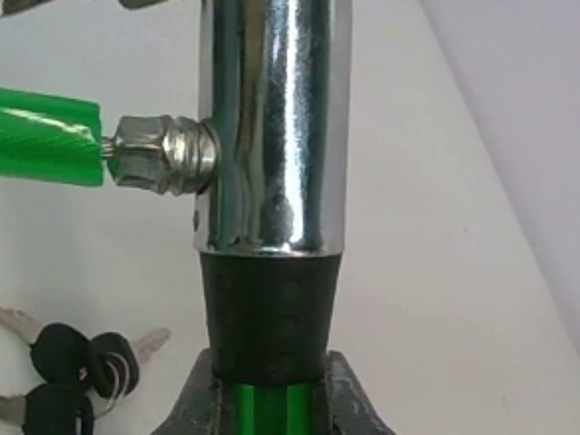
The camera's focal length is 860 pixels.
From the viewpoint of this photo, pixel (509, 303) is 63.2 centimetres away.
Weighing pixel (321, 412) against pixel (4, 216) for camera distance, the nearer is pixel (321, 412).
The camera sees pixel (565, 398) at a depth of 61.7 centimetres.
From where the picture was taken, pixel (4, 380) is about 26.0 centimetres away.
